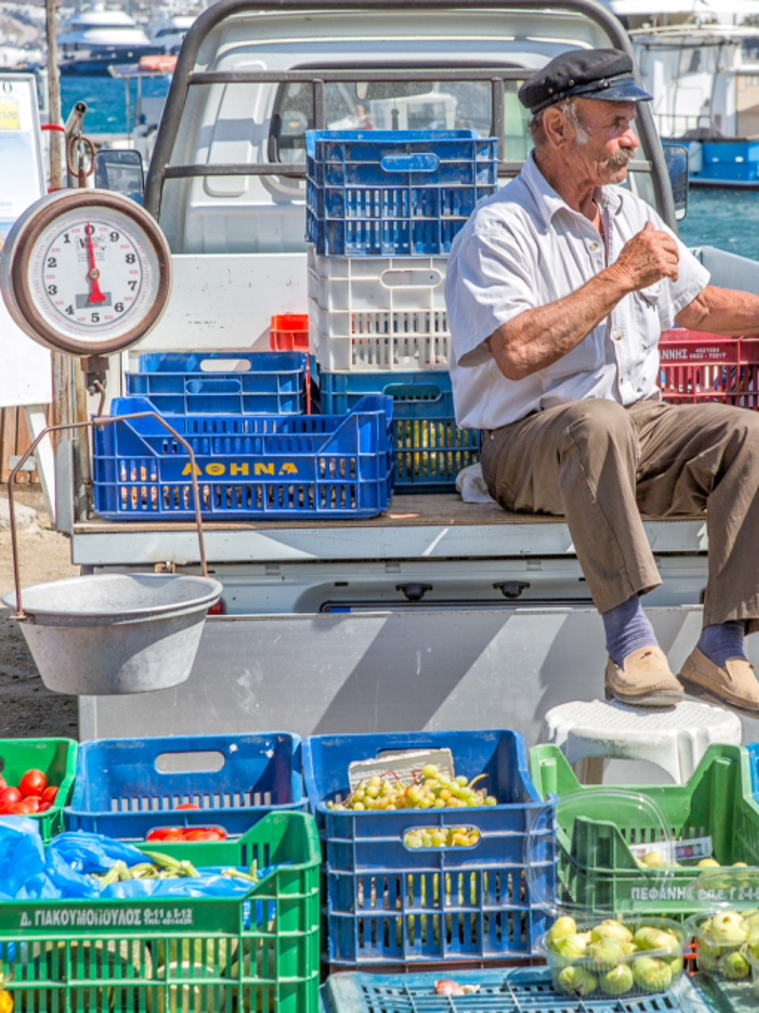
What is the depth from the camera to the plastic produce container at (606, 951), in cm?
296.9
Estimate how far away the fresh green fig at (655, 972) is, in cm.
297.7
